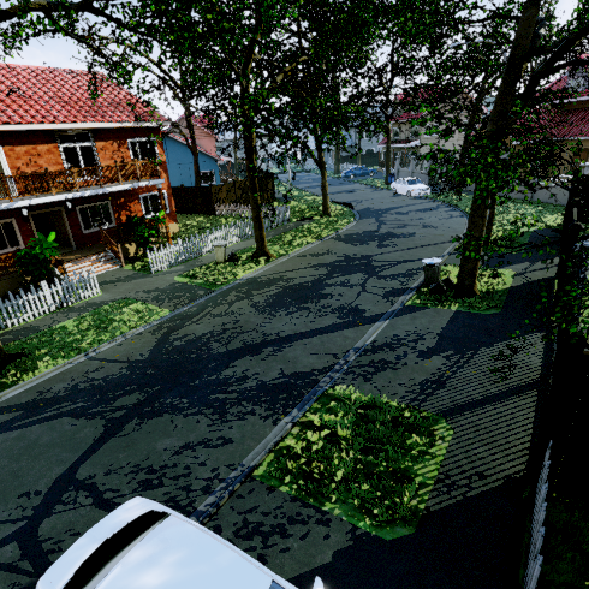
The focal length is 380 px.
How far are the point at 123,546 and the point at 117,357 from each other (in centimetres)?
728

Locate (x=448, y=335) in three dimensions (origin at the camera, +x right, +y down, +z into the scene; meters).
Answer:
(4.20, 1.17, 10.71)

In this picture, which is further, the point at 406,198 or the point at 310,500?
the point at 406,198

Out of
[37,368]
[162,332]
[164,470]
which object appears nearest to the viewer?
[164,470]

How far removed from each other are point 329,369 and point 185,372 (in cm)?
376

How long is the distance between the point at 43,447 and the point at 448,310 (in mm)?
11335

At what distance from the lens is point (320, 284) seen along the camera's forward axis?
1544 cm

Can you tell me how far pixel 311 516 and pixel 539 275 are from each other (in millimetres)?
12870

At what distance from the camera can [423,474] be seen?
20.7 ft

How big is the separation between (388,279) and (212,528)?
1178 centimetres

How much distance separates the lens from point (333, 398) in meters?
8.52

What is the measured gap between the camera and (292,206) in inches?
1289

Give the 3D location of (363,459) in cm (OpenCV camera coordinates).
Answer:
(121, 294, 670)

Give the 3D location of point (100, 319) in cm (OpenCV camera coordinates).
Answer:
(-694, 91, 1333)

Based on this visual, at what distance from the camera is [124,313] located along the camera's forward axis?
44.9ft

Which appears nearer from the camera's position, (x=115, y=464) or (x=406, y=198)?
(x=115, y=464)

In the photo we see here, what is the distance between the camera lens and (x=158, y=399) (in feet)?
28.8

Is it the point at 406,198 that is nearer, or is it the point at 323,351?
the point at 323,351

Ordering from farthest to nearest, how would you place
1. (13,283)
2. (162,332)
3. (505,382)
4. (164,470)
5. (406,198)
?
(406,198) → (13,283) → (162,332) → (505,382) → (164,470)

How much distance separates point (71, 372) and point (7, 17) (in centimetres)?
830

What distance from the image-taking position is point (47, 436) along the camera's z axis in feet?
25.4

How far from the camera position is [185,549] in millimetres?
3811

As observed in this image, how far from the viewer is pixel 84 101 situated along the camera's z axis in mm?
20496
